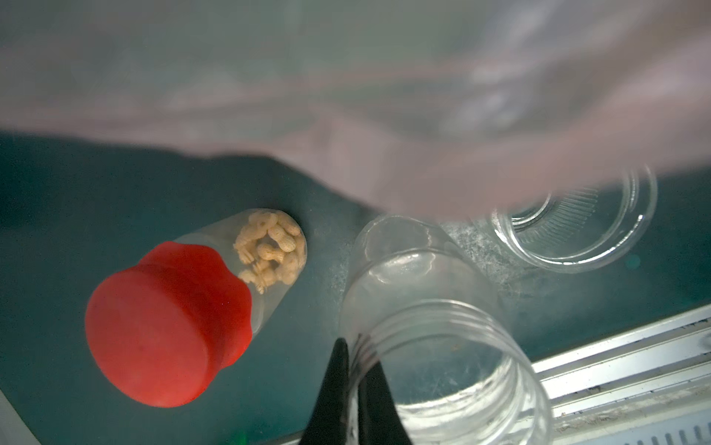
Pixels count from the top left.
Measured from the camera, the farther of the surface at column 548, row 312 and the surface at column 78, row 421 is the surface at column 78, row 421.
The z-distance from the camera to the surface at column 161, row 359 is 0.11 m.
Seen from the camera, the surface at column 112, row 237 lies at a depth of 0.25 m.
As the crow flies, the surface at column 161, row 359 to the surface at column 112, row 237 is 0.22 m.
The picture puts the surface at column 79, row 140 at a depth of 0.24 m.
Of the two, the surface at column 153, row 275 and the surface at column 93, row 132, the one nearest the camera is the surface at column 153, row 275.
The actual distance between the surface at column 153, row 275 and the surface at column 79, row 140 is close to 0.24 m.
